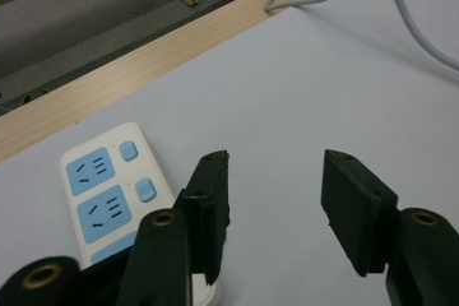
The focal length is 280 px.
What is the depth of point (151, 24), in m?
1.573
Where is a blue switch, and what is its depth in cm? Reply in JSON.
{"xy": [145, 190], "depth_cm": 20.5}
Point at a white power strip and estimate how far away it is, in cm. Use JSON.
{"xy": [115, 182], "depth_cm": 21.1}
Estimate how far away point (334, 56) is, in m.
0.317
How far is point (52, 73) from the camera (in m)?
1.396
